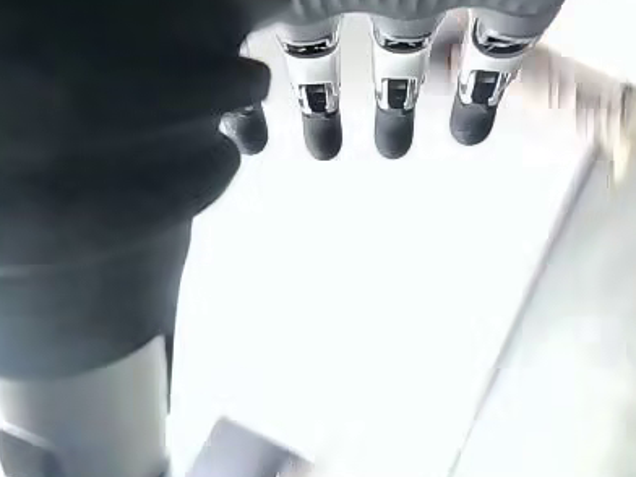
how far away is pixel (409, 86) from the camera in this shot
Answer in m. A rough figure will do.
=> roughly 0.18 metres
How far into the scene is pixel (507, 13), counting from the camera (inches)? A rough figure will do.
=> roughly 5 inches
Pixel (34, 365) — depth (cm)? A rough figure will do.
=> roughly 6 centimetres
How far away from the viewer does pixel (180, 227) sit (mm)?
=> roughly 63 millimetres
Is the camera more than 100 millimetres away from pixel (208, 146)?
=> nope
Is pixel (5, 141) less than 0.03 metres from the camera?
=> nope
